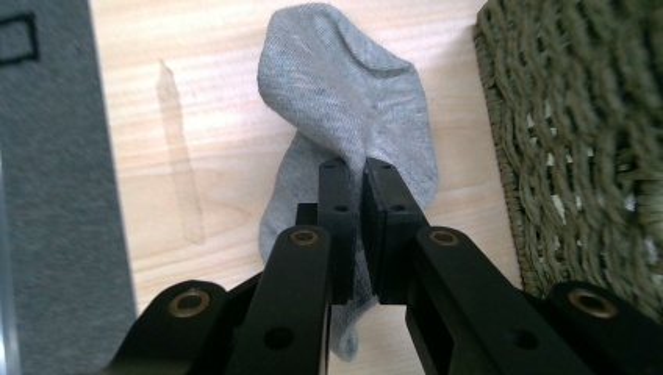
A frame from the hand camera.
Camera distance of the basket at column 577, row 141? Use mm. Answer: 113 millimeters
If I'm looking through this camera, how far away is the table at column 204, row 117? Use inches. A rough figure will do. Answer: 6 inches
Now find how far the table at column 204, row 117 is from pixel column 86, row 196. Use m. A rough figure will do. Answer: 0.80 meters
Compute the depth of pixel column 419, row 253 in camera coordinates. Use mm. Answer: 74 millimeters
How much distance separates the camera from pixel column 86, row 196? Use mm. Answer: 782 millimeters
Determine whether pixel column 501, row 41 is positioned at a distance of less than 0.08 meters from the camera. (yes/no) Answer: No
